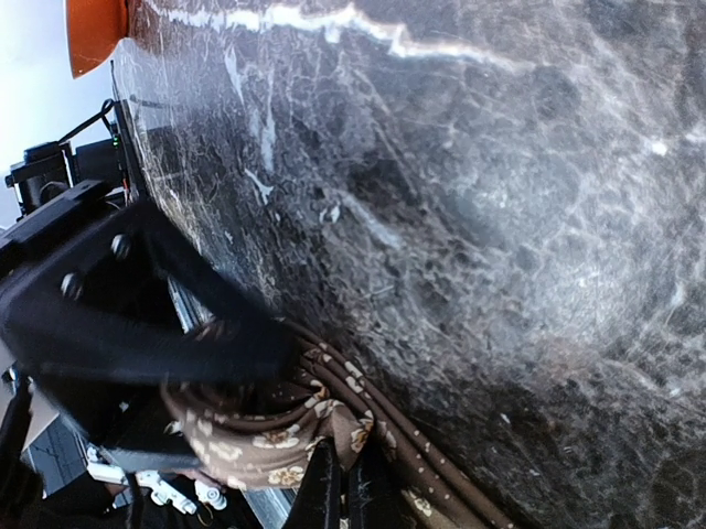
please estimate depth for point <244, 222>
Tell me briefly.
That's 4.9 inches.
dist point <340, 147> to point <318, 240>? Tell me briefly.
The distance is about 1.0 inches.
Let me check the distance from point <244, 222> to point <68, 164>. Tell me briefly.
Estimated: 14.3 inches.
Depth of point <68, 164> from the viewer? Tell me briefly.
Its depth is about 13.4 inches.
Give me the depth of point <340, 147>. Tell me briefly.
Looks like 2.7 inches.
what depth is point <126, 409> at
Tell me briefly.
That's 4.9 inches.
the camera and point <450, 510> less than 2 inches apart? (Y/N)
N
